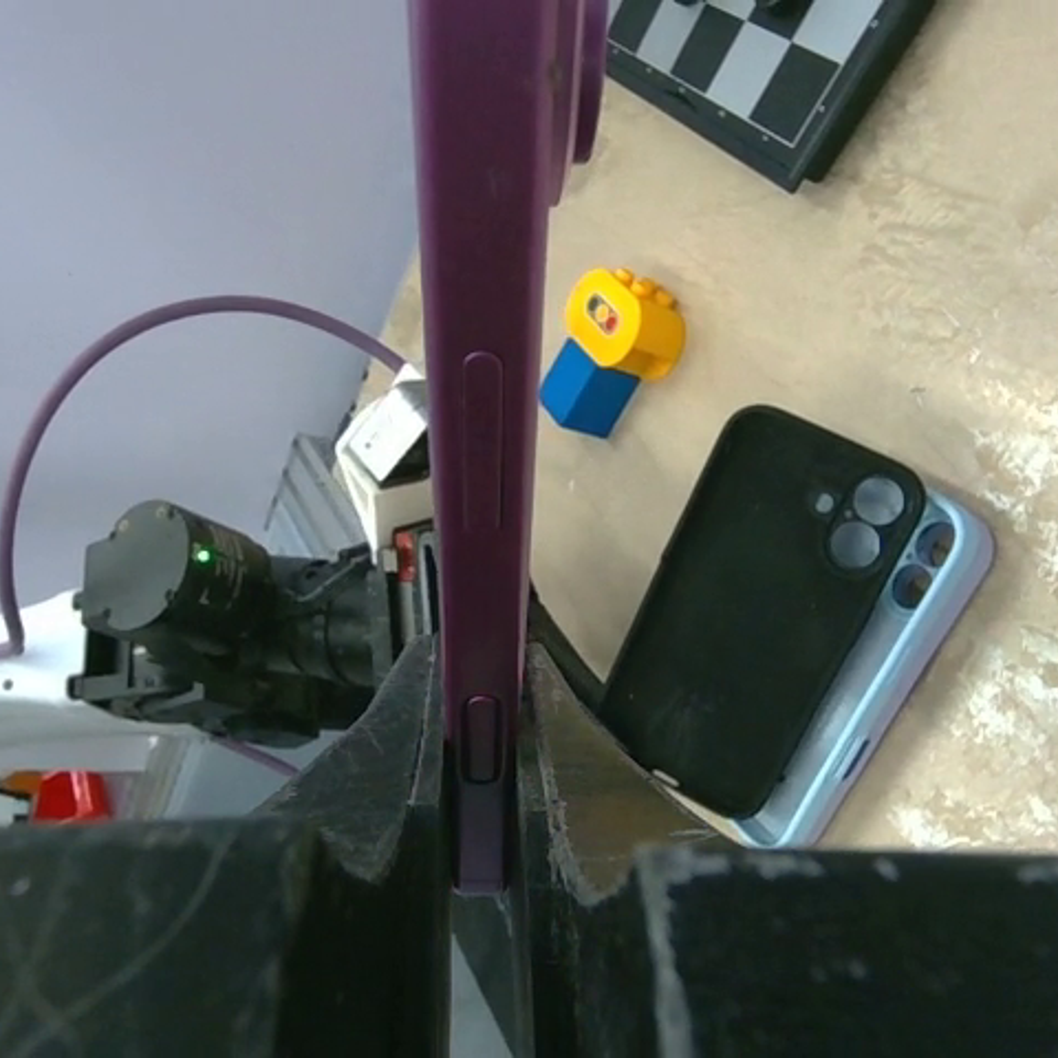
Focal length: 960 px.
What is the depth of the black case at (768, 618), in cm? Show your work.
Actual size ~ 8.1 cm
Endpoints: (661, 564), (844, 656)
Size in the image = sqrt((844 - 661)**2 + (656 - 564)**2) = 205 px
Depth = focal length * actual size / size in the image = 960 * 8.1 / 205 = 37.9 cm
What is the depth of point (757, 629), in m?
0.375
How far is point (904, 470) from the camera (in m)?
0.332
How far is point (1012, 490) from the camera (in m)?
0.329
